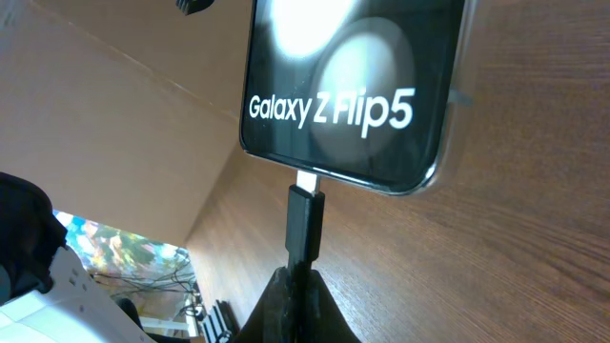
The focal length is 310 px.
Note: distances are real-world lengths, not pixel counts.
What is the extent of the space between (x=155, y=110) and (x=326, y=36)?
31.31 inches

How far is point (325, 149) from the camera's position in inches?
2.64

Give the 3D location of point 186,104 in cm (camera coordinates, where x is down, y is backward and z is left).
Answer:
(-16.9, -79.0, 29.7)

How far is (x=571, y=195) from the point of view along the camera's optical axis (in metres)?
0.252

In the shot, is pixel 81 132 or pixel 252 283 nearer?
pixel 252 283

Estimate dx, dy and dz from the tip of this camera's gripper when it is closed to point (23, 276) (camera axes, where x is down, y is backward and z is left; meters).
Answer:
(0.039, -0.118, 0.193)

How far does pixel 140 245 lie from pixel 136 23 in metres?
1.970

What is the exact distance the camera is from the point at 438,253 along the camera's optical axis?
0.315 m

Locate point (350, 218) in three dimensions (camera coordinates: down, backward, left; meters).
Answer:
(0.067, -0.430, -0.067)

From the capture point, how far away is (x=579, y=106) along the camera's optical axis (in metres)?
0.274

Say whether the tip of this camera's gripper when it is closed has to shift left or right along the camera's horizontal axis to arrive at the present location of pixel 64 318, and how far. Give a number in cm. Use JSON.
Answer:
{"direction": "left", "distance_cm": 18.8}

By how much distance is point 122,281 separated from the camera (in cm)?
217.7

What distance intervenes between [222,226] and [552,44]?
0.663 meters

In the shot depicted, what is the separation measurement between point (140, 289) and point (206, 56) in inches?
81.12

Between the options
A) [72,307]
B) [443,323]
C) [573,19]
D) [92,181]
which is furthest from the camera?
[92,181]

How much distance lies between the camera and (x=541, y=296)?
240 mm

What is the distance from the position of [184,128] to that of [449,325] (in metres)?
0.730

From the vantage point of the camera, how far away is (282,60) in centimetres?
8.1

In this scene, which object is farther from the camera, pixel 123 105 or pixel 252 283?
pixel 123 105

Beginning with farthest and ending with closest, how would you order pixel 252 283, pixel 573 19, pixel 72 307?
pixel 252 283 > pixel 573 19 > pixel 72 307

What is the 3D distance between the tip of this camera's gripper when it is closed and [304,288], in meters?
0.013

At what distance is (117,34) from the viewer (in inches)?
26.87

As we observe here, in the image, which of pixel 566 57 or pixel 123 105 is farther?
pixel 123 105

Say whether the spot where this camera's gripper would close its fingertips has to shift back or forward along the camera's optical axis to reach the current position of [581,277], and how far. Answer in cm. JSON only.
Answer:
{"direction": "forward", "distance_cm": 13.3}

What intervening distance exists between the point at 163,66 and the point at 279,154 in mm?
778

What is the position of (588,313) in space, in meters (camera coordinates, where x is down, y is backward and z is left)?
(0.102, -0.217, -0.202)

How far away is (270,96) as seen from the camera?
0.084m
